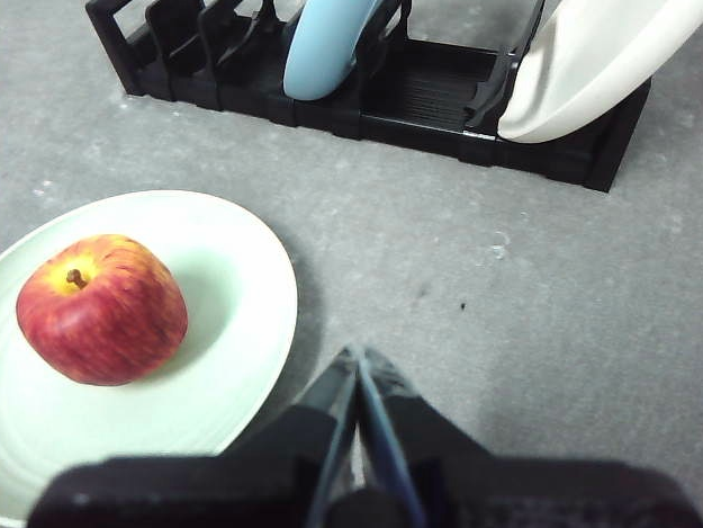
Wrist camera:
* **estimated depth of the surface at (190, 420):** 26.0 centimetres.
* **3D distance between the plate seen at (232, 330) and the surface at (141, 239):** 9.6 centimetres.
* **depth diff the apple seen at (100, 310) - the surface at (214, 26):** -14.4 centimetres.
